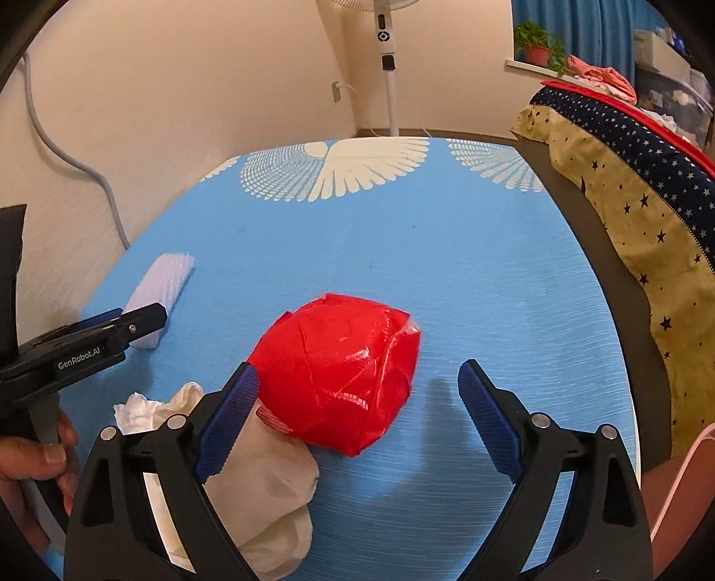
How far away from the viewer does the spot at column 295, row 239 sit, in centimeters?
21.8 cm
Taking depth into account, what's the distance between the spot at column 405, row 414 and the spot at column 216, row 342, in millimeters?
121 mm
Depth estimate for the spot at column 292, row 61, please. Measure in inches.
20.7 in
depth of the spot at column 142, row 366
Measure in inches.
5.8 in
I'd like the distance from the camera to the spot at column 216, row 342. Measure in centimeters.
15.7 cm
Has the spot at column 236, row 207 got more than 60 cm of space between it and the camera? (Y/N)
N
